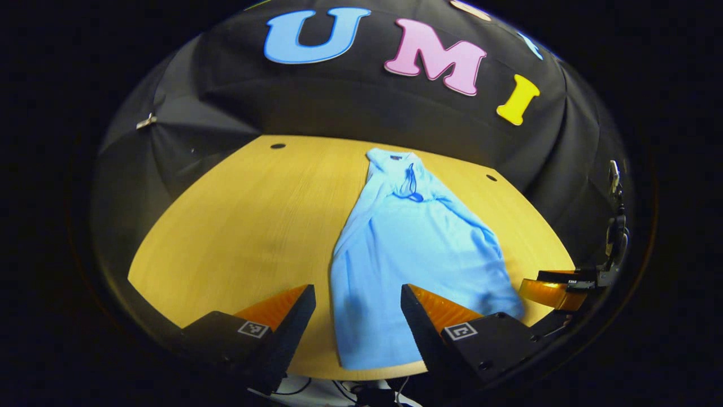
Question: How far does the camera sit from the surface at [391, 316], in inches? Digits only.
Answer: 6.7

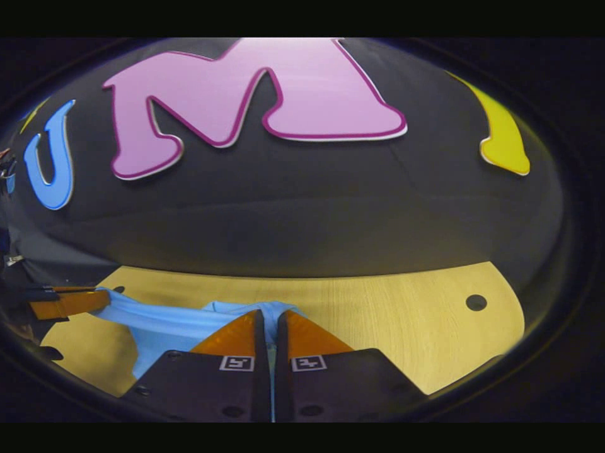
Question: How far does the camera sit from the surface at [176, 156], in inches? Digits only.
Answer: 7.8

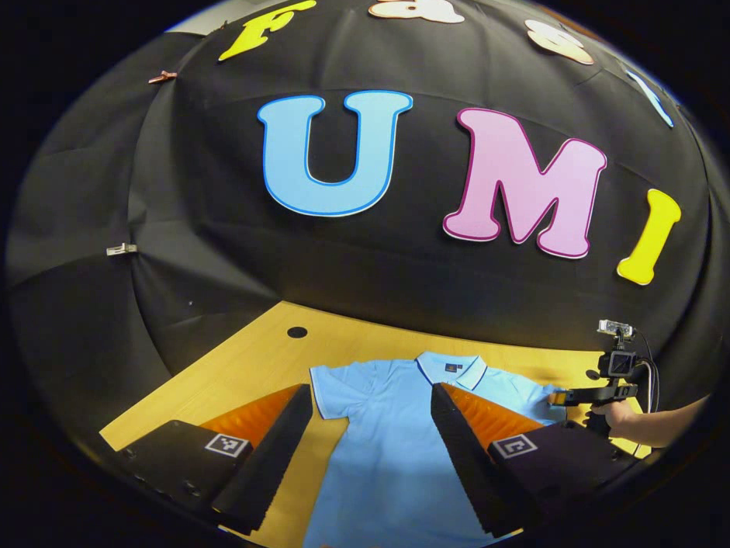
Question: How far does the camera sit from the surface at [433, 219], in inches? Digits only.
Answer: 17.4

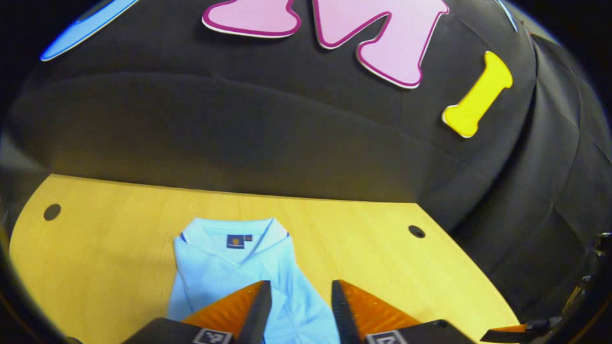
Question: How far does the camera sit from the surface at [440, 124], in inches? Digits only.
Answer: 13.1

